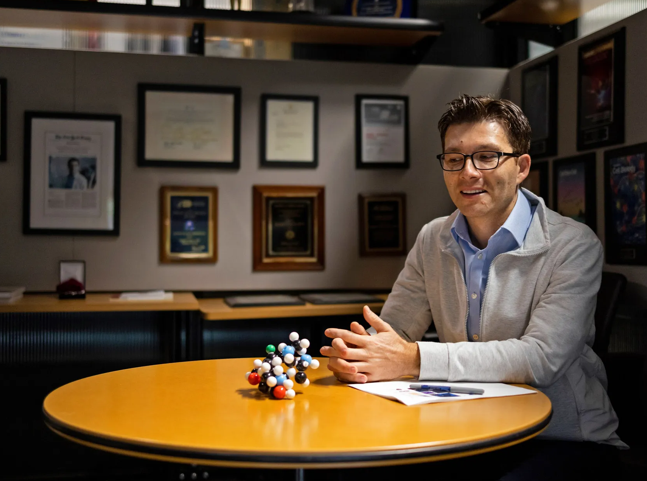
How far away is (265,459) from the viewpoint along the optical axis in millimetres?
1039

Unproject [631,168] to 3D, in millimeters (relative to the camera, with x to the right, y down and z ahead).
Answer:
(1250, -294, 2579)

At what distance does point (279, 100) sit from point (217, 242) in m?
0.86

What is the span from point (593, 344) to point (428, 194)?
1.59 metres

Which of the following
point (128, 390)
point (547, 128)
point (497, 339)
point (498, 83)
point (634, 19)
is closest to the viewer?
point (128, 390)

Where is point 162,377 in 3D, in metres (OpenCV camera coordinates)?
(-0.42, 0.36, 1.64)

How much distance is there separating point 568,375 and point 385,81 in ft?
7.53

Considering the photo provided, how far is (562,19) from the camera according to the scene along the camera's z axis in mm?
3236

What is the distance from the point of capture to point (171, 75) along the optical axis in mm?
3400

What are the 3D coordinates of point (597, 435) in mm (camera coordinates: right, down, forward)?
(751, 535, 1741)

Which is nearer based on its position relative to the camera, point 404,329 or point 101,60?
point 404,329

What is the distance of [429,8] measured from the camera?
3.71 m

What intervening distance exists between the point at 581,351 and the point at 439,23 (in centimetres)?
203

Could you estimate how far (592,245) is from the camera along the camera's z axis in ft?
6.01

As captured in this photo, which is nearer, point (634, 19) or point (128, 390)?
point (128, 390)

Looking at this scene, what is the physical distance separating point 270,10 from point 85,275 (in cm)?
171

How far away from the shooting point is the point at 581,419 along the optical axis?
174cm

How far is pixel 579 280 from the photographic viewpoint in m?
1.74

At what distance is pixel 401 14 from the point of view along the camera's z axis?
333cm

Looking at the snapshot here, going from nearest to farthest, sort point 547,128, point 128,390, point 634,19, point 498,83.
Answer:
point 128,390 → point 634,19 → point 547,128 → point 498,83

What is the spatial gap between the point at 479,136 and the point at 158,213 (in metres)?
2.01

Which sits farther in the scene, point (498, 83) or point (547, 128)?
point (498, 83)

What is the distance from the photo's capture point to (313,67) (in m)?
3.56
